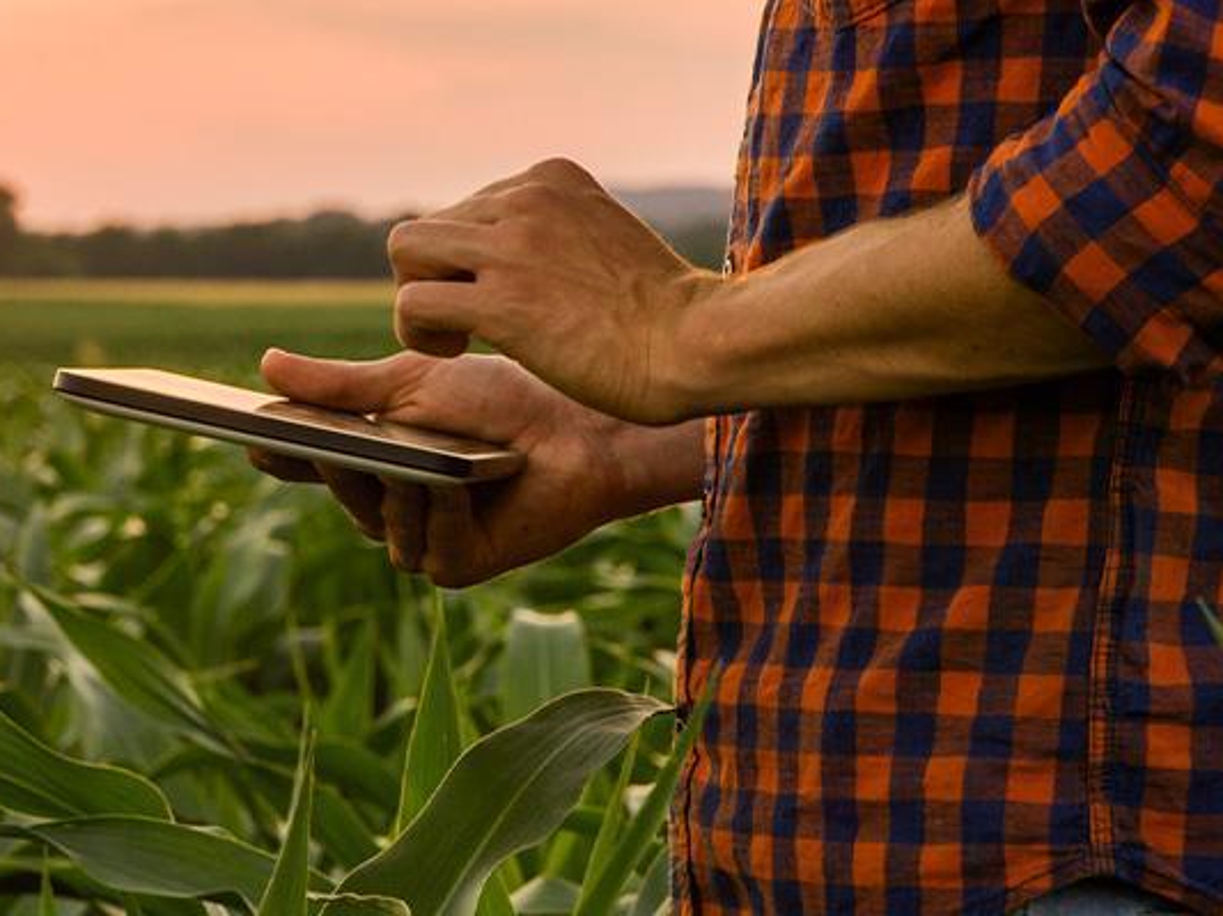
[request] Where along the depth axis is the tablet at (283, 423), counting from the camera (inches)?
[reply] 63.8 in
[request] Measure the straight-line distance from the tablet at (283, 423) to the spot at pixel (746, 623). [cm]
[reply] 23.1 cm
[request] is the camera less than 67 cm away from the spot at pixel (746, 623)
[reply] no
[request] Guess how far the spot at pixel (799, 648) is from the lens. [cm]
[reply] 161.8 cm
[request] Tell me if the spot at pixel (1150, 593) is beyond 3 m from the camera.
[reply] no
